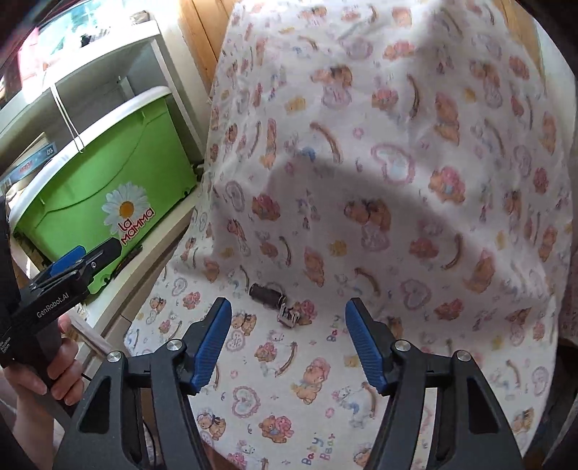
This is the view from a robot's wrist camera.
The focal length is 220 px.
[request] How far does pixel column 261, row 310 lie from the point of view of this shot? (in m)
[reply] Estimated at 0.255 m.
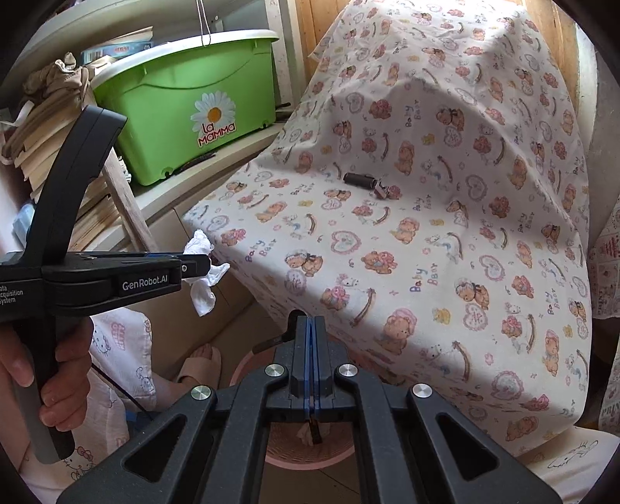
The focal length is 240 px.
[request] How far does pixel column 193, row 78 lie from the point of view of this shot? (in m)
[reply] Estimated at 0.316 m.
